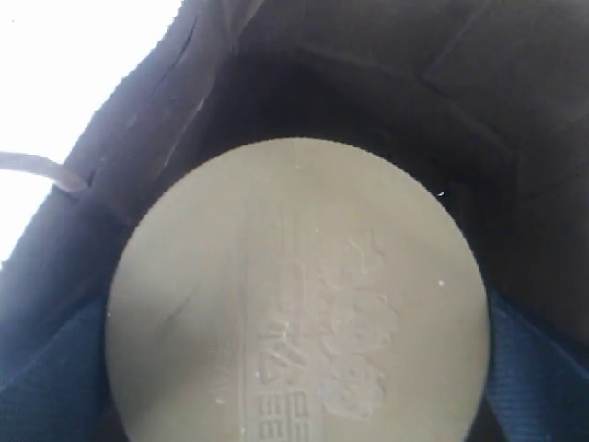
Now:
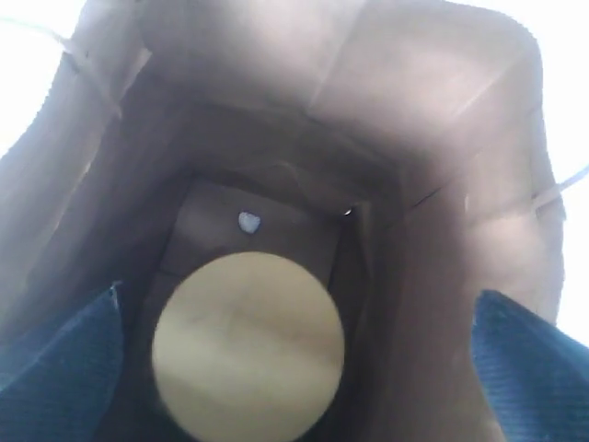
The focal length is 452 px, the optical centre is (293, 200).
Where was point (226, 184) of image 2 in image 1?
hidden
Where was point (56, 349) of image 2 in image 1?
on the gripper
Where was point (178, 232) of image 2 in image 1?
hidden
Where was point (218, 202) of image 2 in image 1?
hidden
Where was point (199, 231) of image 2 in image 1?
hidden
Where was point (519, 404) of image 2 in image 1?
on the gripper
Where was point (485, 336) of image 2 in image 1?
on the gripper
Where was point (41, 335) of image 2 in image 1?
on the gripper
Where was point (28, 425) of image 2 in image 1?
on the gripper
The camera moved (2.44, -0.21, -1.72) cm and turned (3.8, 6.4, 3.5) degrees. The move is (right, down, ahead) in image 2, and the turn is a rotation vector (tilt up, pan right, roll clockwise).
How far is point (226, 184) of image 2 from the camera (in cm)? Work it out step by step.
Same point in image 1: hidden, so can't triangulate
Depth: about 40.3 cm
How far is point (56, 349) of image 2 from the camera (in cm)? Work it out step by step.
Same point in image 1: it moves with the camera, so can't triangulate
Depth: about 8.9 cm
